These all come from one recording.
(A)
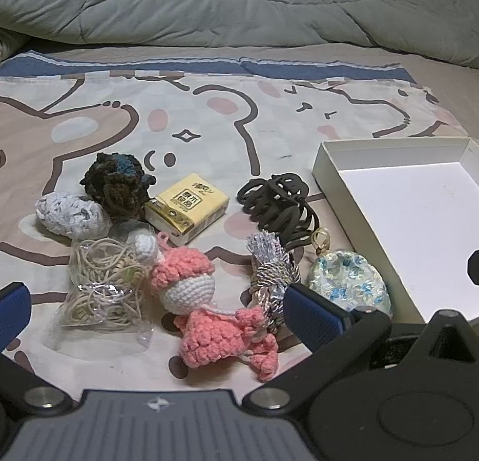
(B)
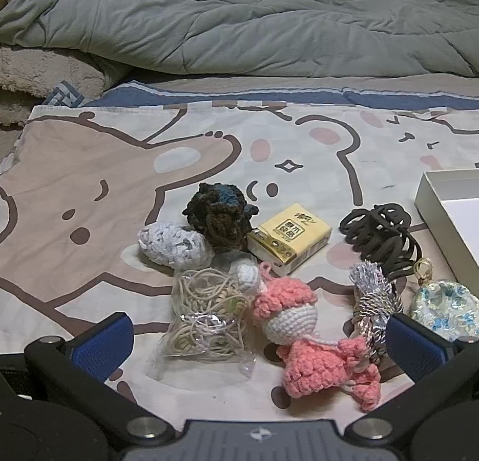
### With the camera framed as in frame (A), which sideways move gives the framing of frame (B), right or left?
left

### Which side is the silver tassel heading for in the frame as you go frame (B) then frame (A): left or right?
left

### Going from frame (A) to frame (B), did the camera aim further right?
no

